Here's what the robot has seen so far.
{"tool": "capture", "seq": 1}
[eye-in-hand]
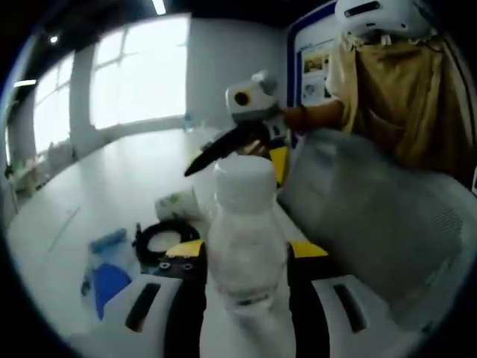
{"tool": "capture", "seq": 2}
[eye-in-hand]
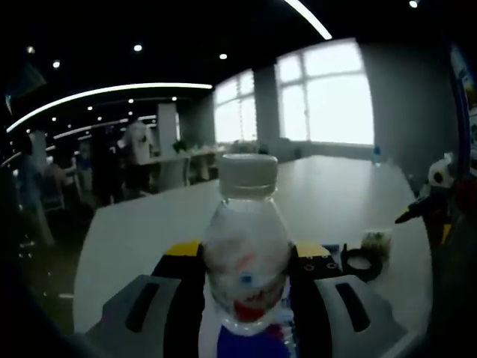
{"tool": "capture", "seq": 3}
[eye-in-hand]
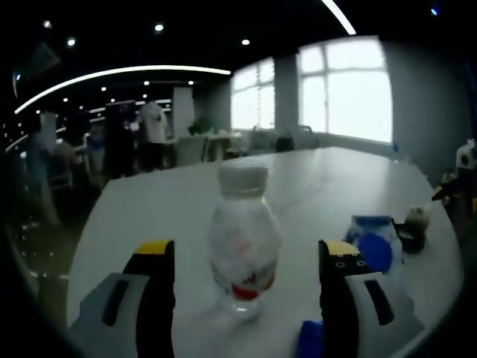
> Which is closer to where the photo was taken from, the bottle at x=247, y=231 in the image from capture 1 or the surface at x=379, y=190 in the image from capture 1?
the bottle at x=247, y=231 in the image from capture 1
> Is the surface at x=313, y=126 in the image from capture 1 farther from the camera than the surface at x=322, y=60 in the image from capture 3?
no
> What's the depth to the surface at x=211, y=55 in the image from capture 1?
approx. 176.2 cm
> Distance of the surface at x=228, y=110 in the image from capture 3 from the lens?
approx. 441.2 cm
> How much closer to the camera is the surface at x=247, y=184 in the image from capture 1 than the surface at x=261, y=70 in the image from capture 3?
300.9 cm
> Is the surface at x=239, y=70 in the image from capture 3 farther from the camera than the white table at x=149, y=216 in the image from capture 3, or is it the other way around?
the surface at x=239, y=70 in the image from capture 3
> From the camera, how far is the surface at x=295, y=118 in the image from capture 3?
approx. 270.6 cm
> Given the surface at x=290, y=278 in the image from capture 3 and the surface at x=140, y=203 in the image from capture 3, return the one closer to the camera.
the surface at x=290, y=278 in the image from capture 3
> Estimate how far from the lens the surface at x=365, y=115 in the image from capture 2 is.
approx. 157.5 cm
